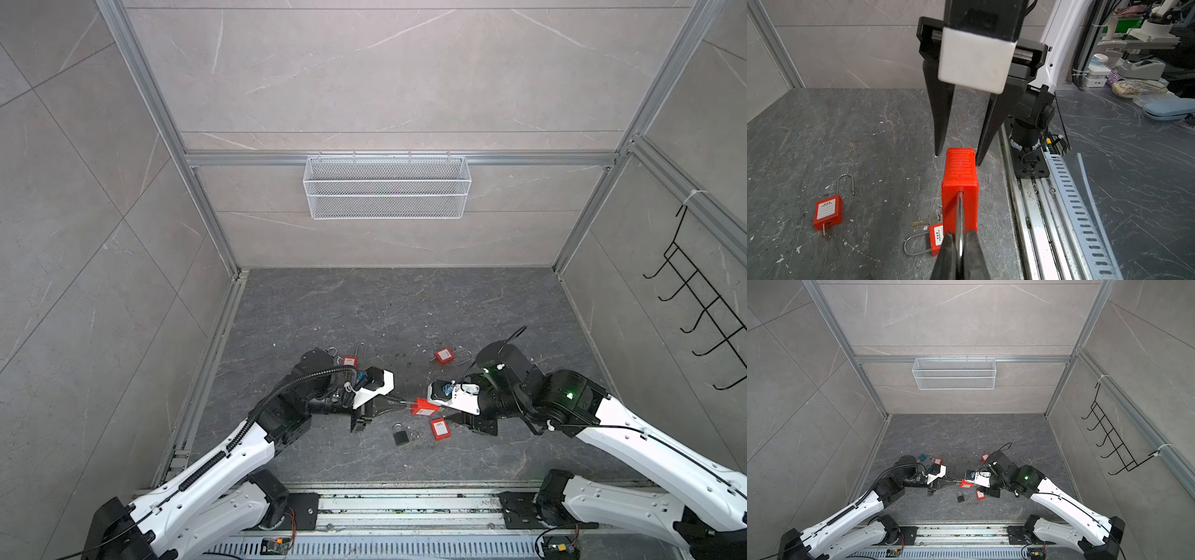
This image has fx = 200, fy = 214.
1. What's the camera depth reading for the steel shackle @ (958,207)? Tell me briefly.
That's 99 millimetres.
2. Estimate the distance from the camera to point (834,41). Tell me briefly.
That's 642 millimetres.
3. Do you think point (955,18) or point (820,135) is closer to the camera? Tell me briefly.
Point (955,18) sits closer.
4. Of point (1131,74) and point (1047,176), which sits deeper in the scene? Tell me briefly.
Point (1131,74), it's more distant.
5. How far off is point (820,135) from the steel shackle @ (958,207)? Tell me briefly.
567 millimetres or so.
